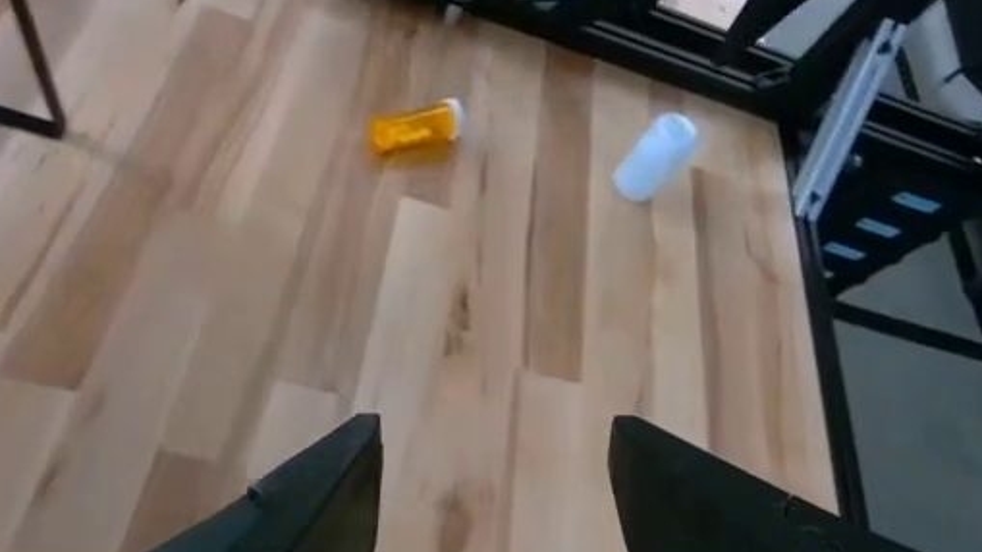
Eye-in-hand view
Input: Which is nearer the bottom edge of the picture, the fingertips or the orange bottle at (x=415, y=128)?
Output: The fingertips are nearer the bottom of the picture than the orange bottle at (x=415, y=128).
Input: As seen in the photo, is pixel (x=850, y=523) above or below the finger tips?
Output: In the photo, pixel (x=850, y=523) is below the finger tips.
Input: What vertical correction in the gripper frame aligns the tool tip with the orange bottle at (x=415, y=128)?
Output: You'd move 4.4 cm up.
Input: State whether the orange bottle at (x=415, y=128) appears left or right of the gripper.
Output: From what I can see, left.
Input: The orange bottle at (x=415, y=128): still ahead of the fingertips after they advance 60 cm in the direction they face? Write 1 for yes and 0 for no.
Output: 0
